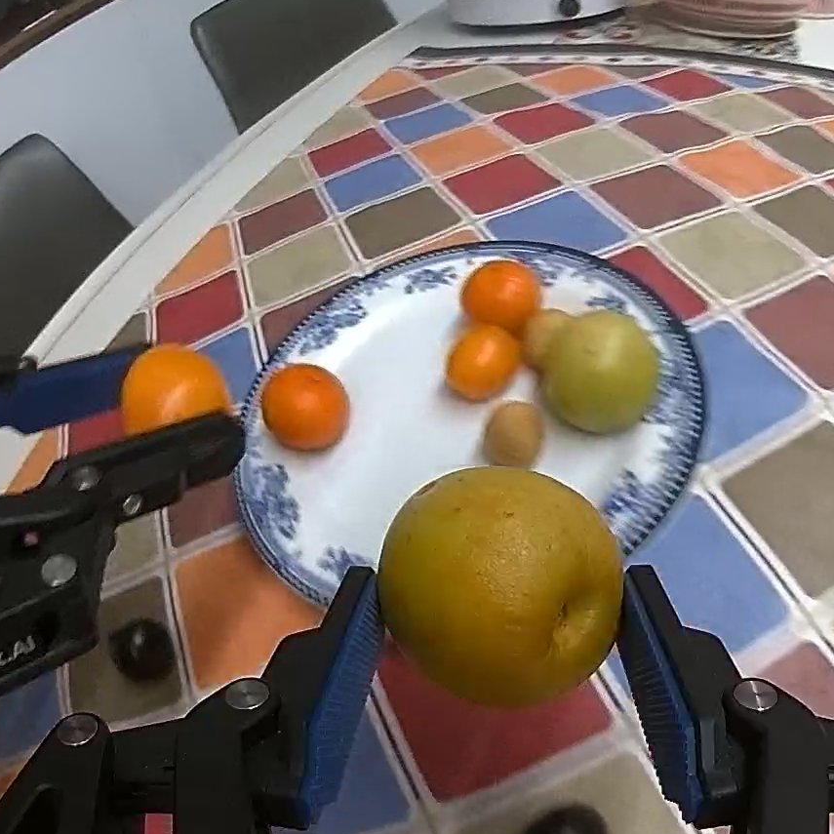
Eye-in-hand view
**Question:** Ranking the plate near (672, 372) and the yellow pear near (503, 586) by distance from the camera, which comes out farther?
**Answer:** the plate

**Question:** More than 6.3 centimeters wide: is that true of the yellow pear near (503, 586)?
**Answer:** no

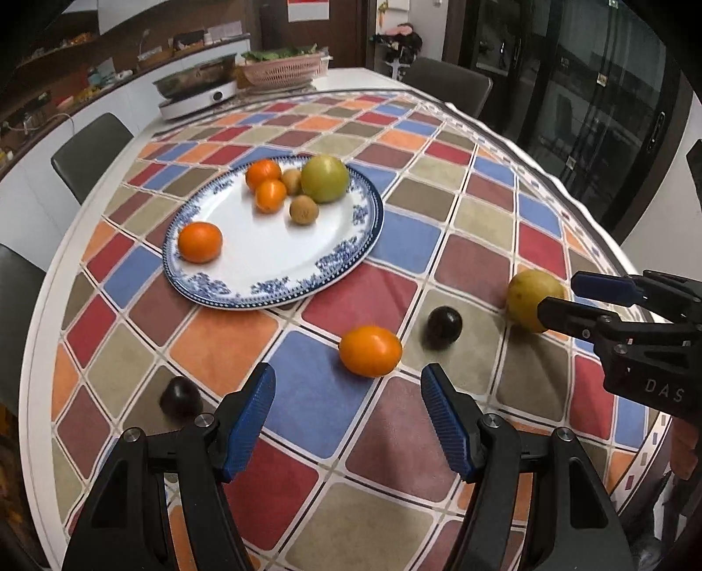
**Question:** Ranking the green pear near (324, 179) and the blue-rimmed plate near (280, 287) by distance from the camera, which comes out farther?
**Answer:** the green pear

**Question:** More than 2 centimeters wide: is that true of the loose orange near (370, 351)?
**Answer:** yes

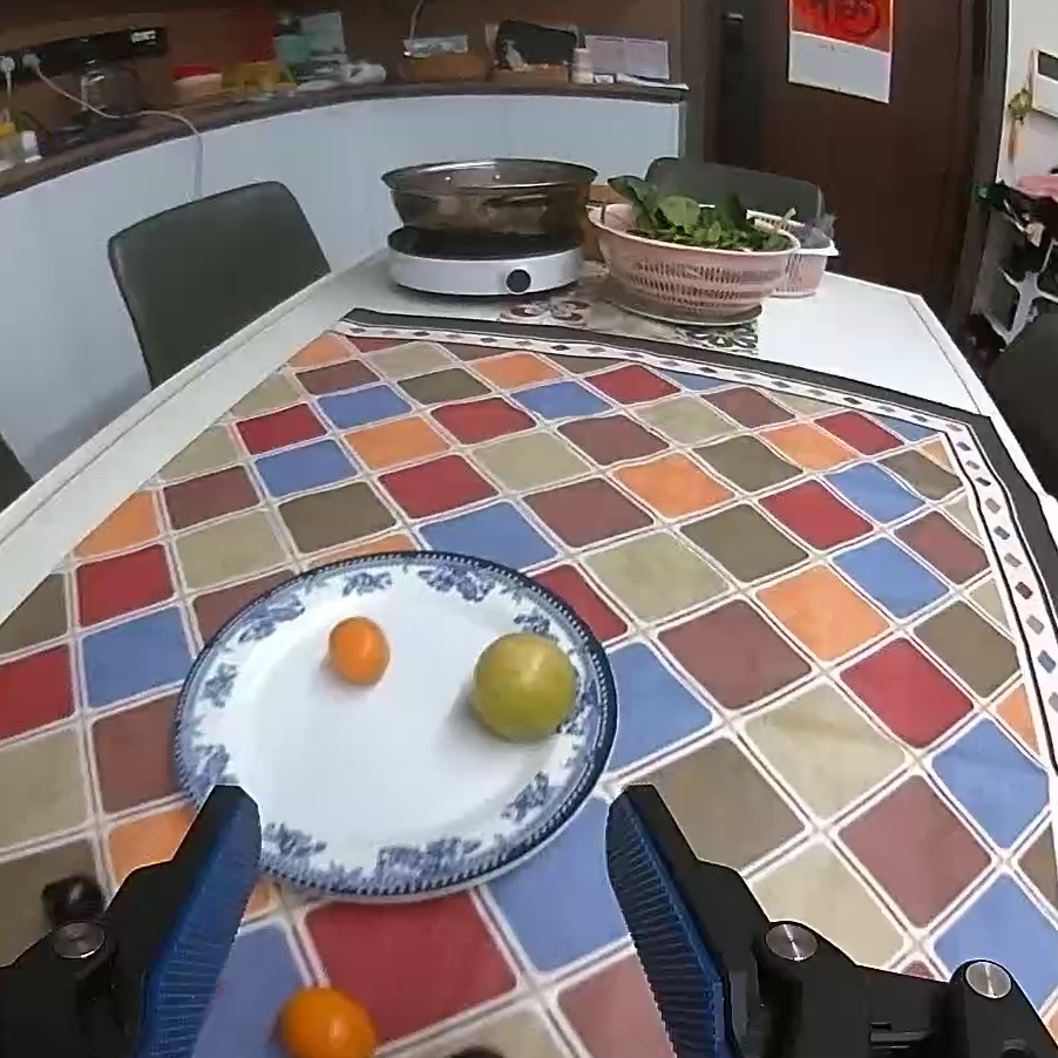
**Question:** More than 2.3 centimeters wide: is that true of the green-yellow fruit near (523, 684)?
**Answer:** yes

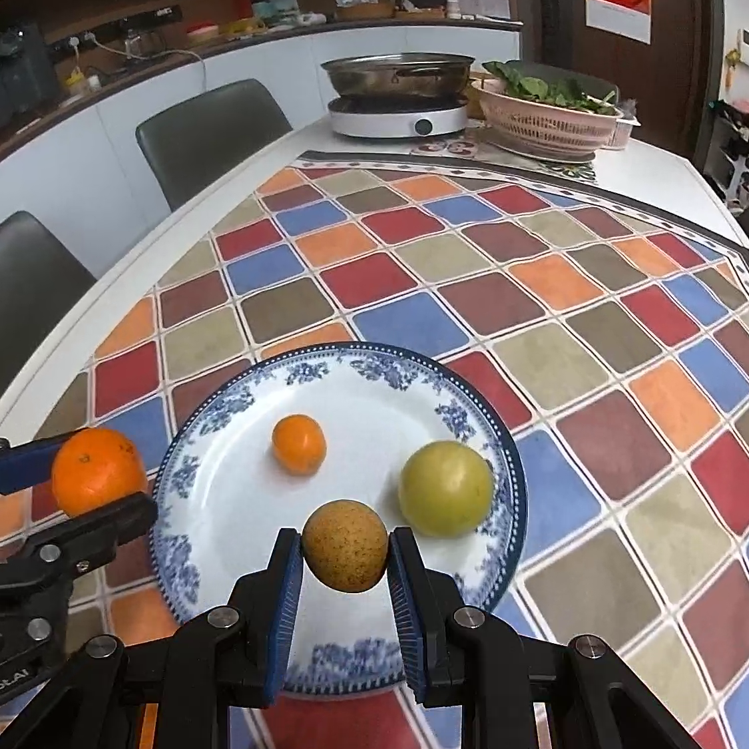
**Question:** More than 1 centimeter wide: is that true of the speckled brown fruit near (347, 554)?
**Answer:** yes

